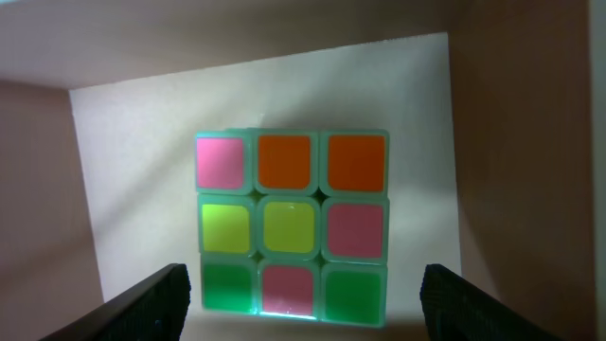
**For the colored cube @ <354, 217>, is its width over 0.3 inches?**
Yes.

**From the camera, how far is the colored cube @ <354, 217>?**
~0.085 metres.

